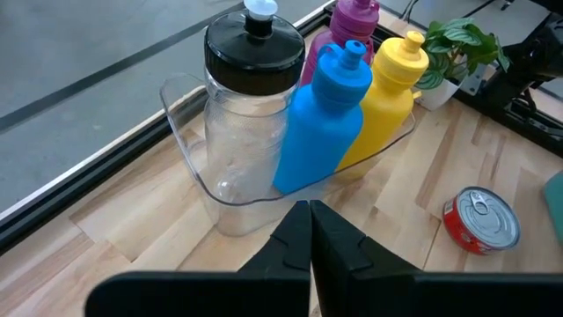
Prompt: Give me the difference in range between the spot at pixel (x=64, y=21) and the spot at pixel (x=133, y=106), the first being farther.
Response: 229 millimetres

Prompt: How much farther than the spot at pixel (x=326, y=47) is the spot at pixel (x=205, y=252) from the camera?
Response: 67 millimetres

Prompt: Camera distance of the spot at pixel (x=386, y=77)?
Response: 265 millimetres

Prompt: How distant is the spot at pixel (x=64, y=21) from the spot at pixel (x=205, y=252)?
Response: 2022 millimetres

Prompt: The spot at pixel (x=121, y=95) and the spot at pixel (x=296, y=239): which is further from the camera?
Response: the spot at pixel (x=121, y=95)

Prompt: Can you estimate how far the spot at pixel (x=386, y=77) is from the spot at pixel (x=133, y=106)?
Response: 1449 millimetres

